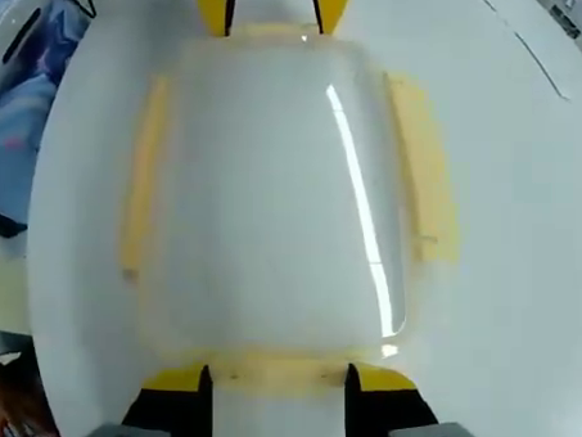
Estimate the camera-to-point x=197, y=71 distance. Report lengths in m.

0.168m.

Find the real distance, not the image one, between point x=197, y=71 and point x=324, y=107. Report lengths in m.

0.095m.

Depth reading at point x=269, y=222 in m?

0.141m.

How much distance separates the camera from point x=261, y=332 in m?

0.127m.

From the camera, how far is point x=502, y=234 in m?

0.149m.

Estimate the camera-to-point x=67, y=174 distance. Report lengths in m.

0.146m.

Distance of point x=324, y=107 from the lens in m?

0.162m.

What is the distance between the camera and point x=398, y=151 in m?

0.157m.

